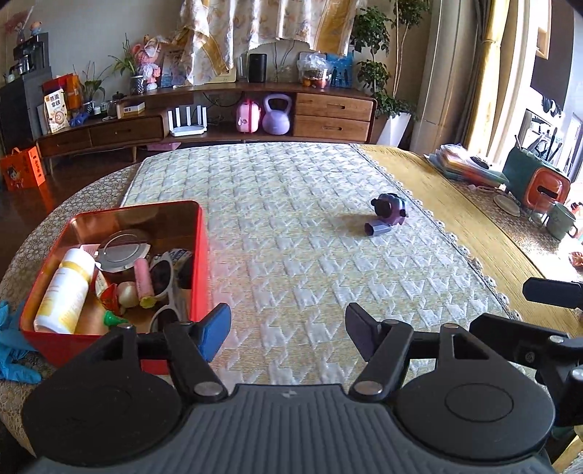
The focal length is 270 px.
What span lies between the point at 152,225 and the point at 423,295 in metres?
0.342

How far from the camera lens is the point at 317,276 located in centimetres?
30.8

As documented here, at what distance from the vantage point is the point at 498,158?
4.681 ft

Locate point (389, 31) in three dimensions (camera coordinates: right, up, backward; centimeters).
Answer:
(66.4, 138.5, -129.7)

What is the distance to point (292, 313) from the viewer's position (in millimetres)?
268

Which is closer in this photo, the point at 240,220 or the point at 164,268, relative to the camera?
the point at 164,268

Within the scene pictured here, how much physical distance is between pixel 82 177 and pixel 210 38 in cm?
126.0

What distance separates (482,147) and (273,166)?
5.376 feet

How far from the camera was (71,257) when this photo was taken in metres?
0.227

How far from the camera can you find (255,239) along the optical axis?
35.1 cm

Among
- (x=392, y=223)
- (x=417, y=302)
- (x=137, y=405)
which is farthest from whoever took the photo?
(x=392, y=223)

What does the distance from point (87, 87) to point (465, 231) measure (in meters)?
2.399

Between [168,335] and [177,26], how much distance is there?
1.967 meters

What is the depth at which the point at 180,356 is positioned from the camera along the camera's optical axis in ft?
0.237

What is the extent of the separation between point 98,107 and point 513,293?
2.363m

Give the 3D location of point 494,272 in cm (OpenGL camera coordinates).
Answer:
(31.7, -4.6, -33.0)

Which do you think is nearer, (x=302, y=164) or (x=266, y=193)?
(x=266, y=193)

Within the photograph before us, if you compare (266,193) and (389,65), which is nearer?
(266,193)

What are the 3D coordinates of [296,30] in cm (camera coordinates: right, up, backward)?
(4.8, 132.1, -132.4)

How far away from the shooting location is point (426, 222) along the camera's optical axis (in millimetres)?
417

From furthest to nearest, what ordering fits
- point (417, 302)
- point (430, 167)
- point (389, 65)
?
point (389, 65), point (430, 167), point (417, 302)

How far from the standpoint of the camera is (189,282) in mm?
274

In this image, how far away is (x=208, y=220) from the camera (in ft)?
1.246
